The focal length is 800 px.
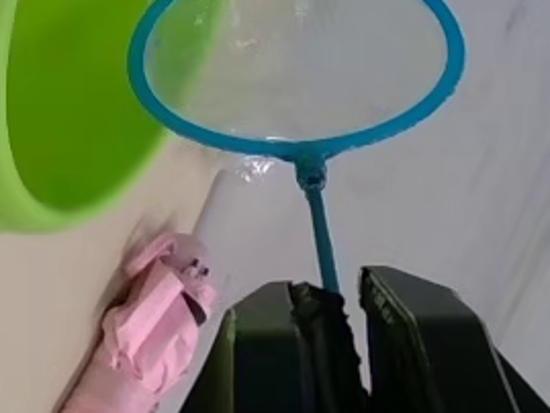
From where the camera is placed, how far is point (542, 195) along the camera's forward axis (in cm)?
69.5

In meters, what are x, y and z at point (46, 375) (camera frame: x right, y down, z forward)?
(-0.148, 0.109, 0.505)

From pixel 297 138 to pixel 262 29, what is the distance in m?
0.04

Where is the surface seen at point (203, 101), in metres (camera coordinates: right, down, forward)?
(-0.016, -0.023, 0.177)

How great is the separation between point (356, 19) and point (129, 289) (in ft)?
1.32

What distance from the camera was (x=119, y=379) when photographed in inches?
21.94

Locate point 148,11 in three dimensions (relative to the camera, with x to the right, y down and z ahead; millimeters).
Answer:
(-29, -44, 185)

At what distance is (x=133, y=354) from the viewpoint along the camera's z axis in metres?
0.56

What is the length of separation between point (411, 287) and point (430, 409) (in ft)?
0.06

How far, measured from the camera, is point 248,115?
0.18m

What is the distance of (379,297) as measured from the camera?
0.08m

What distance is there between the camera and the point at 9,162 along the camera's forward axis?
172mm

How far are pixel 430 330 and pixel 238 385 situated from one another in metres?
0.02

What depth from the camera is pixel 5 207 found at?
0.18m

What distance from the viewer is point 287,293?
88 millimetres

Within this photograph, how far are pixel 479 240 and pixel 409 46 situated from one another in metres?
0.54

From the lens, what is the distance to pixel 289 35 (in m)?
0.19
